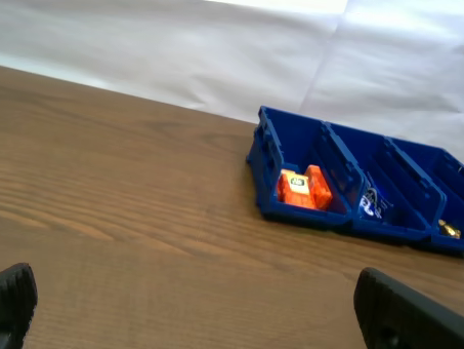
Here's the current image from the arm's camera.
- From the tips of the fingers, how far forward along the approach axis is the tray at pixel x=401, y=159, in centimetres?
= 34.3
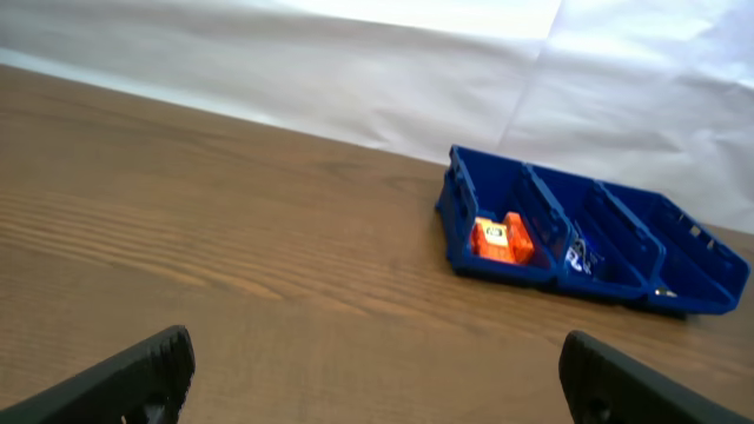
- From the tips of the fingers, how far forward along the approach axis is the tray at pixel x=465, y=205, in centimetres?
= 28.8
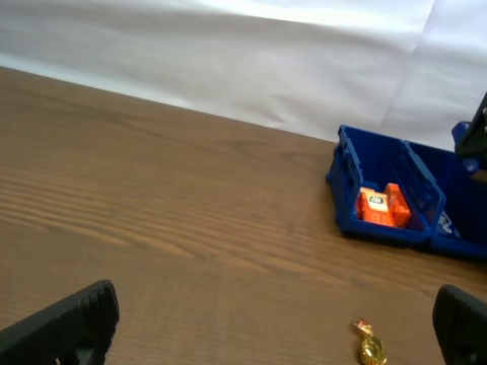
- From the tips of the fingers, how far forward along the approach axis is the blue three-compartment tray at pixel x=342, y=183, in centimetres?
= 31.1
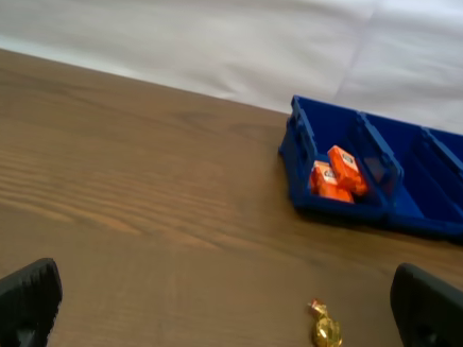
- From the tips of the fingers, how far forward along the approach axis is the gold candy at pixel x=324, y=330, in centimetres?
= 11.1
